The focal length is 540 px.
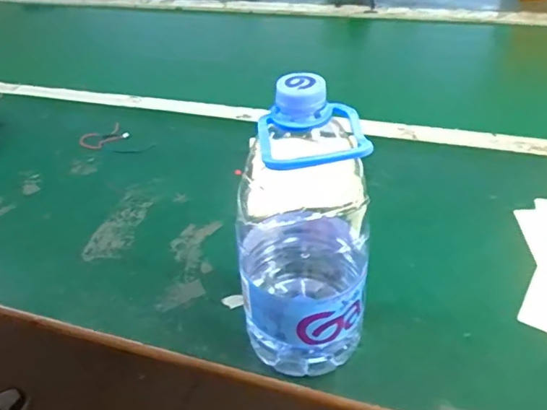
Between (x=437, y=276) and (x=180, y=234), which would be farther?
(x=180, y=234)

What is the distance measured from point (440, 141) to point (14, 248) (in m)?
0.563

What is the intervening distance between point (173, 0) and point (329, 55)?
395 mm

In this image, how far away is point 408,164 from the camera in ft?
2.280

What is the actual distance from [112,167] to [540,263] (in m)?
0.532

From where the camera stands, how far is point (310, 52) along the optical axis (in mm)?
1303

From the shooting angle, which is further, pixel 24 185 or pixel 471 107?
pixel 471 107

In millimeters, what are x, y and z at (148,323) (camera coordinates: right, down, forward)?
(-122, 116, 520)

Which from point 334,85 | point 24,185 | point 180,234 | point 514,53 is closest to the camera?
point 180,234

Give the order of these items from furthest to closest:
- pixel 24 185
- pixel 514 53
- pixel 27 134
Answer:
pixel 514 53
pixel 27 134
pixel 24 185

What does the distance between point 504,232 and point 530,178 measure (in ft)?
0.364

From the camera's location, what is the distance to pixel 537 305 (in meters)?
0.511

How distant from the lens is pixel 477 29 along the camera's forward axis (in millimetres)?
1176

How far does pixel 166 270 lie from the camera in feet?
1.882

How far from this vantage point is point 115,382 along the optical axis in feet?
4.307

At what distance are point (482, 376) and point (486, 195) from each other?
0.829ft

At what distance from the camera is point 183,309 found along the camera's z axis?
53.1cm

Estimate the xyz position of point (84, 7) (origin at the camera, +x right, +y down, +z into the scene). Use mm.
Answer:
(-465, -487, 1306)

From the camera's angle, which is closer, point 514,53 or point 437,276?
point 437,276

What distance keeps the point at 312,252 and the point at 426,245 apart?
159 mm

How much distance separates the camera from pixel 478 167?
0.699 metres

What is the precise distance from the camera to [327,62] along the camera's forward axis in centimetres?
130.5

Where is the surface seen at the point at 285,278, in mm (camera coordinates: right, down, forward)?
(10, 66, 485)
